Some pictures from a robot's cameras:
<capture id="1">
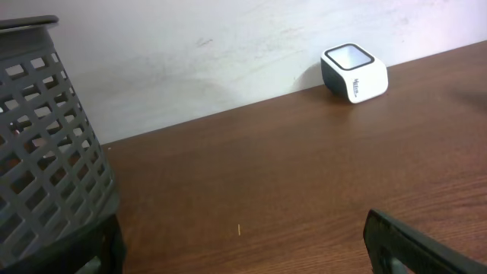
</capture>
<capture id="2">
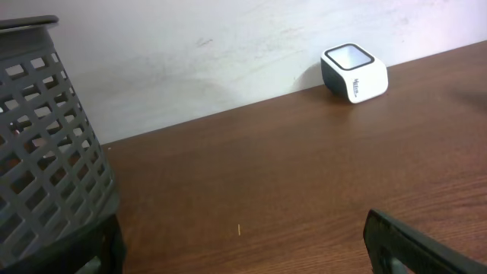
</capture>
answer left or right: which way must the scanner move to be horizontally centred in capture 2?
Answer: Left
